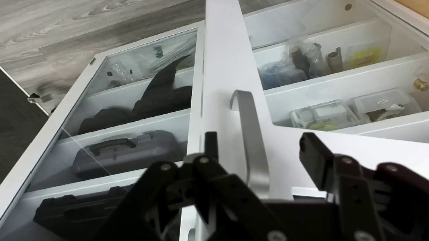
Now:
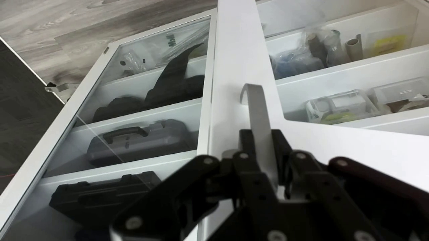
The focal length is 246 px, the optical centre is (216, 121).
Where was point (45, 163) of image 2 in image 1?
[29, 177]
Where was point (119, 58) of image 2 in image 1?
[106, 69]
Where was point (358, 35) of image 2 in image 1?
[338, 48]
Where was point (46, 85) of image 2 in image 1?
[29, 96]
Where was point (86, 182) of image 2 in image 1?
[73, 196]
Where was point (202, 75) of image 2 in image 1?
[190, 86]
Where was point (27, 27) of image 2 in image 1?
[10, 37]
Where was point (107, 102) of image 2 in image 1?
[93, 114]
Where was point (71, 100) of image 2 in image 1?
[56, 111]
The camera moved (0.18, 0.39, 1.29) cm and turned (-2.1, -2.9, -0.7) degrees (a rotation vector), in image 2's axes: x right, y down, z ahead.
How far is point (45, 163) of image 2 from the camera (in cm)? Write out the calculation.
In image 1: (29, 177)
Lens distortion: small
Without the rotation = (29, 177) rotated by (2.1, 2.9, 0.7) degrees = (49, 164)
Disparity in x = 49 - 45 = 4 px, too small to triangulate
Depth ≈ 70.1 cm
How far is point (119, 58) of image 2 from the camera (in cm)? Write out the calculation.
In image 1: (106, 69)
Lens distortion: small
Without the rotation = (106, 69) rotated by (2.1, 2.9, 0.7) degrees = (120, 59)
Disparity in x = 120 - 119 = 1 px, too small to triangulate
Depth ≈ 118.3 cm
